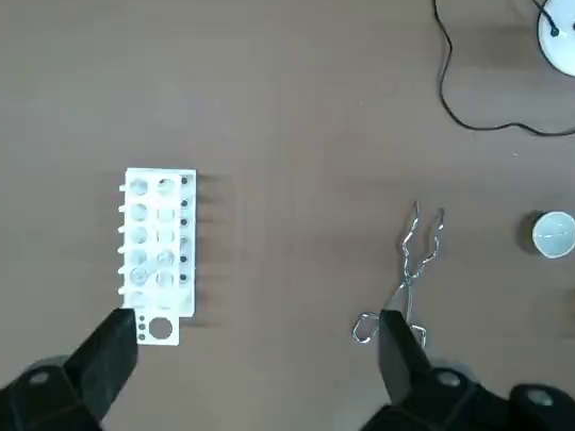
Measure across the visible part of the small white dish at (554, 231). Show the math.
Actual size: about 6.8 cm
Edge pixels: (555, 211), (555, 258)
Size in the image = 258 - 211 = 47 px
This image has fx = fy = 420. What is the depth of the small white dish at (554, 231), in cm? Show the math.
Depth = focal length * actual size / size in the image = 420 * 6.8 / 47 = 60.8 cm
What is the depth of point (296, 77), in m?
0.59
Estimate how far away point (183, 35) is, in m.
0.59
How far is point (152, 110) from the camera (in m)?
0.60
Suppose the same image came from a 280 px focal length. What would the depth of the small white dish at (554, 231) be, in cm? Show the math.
Depth = focal length * actual size / size in the image = 280 * 6.8 / 47 = 40.5 cm
